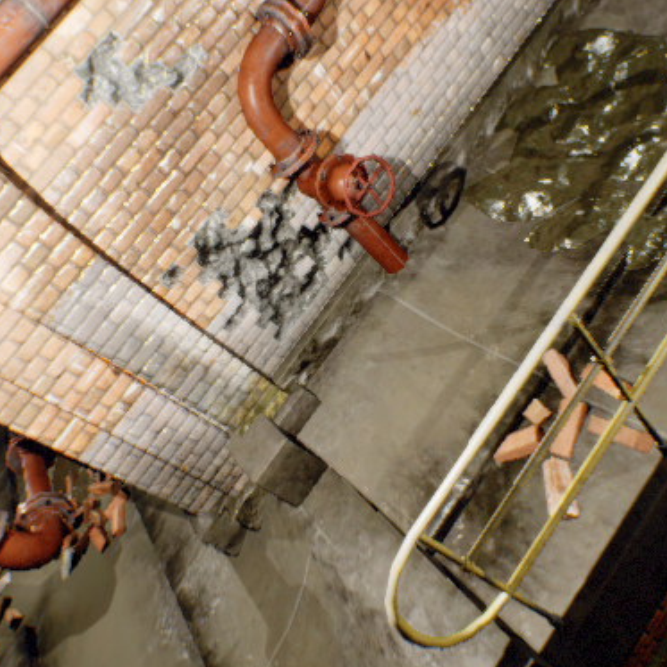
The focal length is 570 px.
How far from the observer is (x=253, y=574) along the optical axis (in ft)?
14.1

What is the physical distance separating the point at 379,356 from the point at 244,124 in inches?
72.9

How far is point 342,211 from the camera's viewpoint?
3.63 m

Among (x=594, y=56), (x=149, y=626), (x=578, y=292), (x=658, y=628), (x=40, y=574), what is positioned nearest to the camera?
(x=578, y=292)

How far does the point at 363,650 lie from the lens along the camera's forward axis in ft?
10.7

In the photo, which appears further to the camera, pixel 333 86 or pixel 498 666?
pixel 333 86

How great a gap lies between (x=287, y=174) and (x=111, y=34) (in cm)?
124

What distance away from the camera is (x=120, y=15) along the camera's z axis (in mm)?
3025

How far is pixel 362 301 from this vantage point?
171 inches

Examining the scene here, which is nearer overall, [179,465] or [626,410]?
[626,410]

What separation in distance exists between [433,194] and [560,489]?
2.35 m

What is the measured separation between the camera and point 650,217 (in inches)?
143

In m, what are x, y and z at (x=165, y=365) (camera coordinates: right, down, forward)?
(-1.05, 0.19, 3.58)

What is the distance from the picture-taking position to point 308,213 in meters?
3.99

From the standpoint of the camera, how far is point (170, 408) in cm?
379

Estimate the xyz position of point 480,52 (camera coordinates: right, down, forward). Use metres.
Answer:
(1.14, -2.20, 4.34)

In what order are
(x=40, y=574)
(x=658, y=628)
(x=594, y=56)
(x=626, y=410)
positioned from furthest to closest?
(x=40, y=574) > (x=594, y=56) > (x=658, y=628) > (x=626, y=410)

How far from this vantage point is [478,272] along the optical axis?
13.6ft

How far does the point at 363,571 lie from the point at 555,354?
5.60ft

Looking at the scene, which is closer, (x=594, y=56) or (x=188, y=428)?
(x=188, y=428)

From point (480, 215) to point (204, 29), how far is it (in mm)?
2313

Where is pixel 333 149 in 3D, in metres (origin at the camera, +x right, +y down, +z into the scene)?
(0.00, -1.30, 3.94)

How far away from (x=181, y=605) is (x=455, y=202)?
3859 mm
